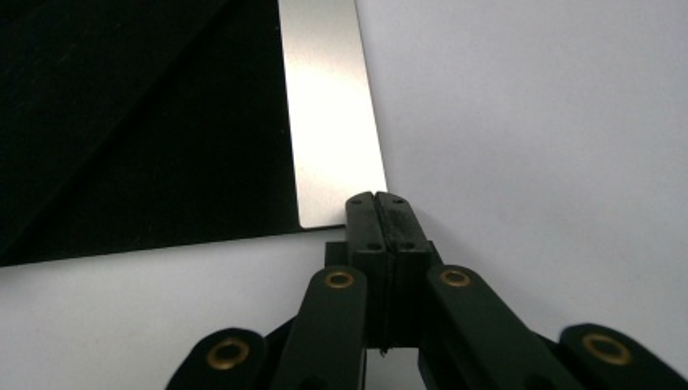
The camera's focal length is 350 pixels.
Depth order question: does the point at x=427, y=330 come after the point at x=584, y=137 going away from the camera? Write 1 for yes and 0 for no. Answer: 0
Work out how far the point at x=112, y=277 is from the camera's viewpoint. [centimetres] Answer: 10.6 centimetres
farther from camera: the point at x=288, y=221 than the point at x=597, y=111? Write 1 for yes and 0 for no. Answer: 0
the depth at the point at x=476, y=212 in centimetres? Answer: 11.9 centimetres
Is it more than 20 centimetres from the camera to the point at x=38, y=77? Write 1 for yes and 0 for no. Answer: 0
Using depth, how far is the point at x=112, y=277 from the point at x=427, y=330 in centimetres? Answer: 9.4 centimetres
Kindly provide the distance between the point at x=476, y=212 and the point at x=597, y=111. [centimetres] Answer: 6.5 centimetres
